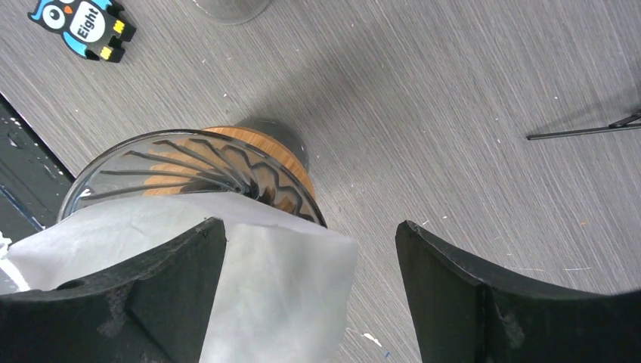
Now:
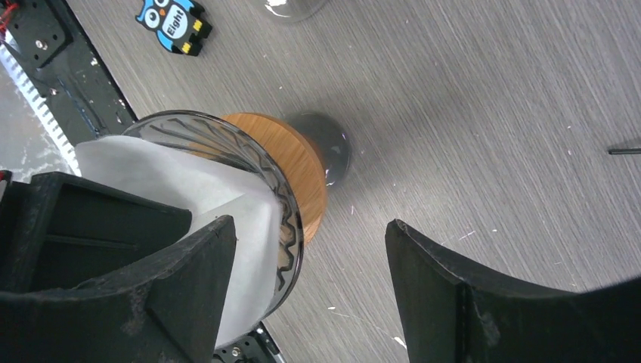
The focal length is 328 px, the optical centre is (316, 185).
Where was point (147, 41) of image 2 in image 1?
[46, 45]
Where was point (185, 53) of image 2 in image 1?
[104, 59]
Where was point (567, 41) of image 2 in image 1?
[490, 45]
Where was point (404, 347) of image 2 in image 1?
[374, 342]
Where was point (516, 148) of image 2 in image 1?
[457, 141]
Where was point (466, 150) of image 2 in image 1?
[415, 146]
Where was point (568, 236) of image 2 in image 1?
[503, 213]
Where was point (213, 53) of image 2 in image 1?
[139, 59]
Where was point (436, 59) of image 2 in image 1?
[382, 61]
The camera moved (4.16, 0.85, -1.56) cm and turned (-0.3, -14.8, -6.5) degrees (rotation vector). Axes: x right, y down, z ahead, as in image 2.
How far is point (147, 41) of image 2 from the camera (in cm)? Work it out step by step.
Same point in image 1: (46, 45)
Lens distortion: small
With the camera's turn undone = (46, 45) rotated by (0.3, 14.8, 6.5) degrees = (179, 43)
Parallax in x = 179 − 147 = 32 px
Pixels from centre = 179 − 316 = -137 px
Depth = (focal length × move right − pixels from centre × move ahead) ÷ parallax = (328 × 4.16 − (-137) × (-1.56)) ÷ 32 = (1364.48 − 213.72) ÷ 32 = 1150.76 ÷ 32 = 36.0 cm
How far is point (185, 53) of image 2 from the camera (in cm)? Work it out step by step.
Same point in image 1: (104, 59)
Lens distortion: small
With the camera's turn undone = (104, 59) rotated by (0.3, 14.8, 6.5) degrees = (222, 55)
Parallax in x = 222 − 185 = 37 px
Pixels from centre = 222 − 316 = -94 px
Depth = (focal length × move right − pixels from centre × move ahead) ÷ parallax = (328 × 4.16 − (-94) × (-1.56)) ÷ 37 = (1364.48 − 146.64) ÷ 37 = 1217.84 ÷ 37 = 32.9 cm
